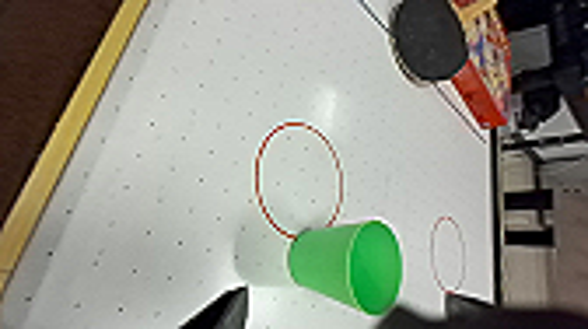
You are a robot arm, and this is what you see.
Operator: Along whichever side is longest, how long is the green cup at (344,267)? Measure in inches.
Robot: about 4.0 inches
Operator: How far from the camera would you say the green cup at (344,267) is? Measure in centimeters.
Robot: about 24.2 centimeters
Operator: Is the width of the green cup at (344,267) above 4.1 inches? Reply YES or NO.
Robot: NO
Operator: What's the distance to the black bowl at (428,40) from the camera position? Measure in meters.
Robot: about 0.504 meters
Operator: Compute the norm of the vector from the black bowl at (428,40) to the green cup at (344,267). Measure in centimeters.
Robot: about 42.0 centimeters
